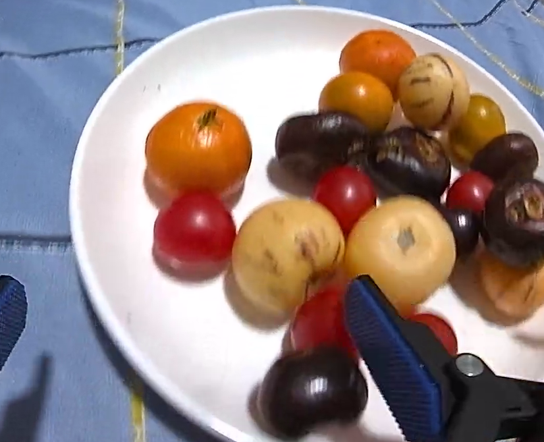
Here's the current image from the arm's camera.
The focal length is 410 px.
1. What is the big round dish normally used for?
It is normally used for holding or serving food.
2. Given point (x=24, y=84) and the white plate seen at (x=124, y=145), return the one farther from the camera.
point (x=24, y=84)
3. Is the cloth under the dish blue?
Yes, the cloth is blue.
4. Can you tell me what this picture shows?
A white plate of small round fruits or vegetables in red, orange, yellow and dark purple-brown sits on a blue stitched cloth, with a dark gripper finger reaching in.
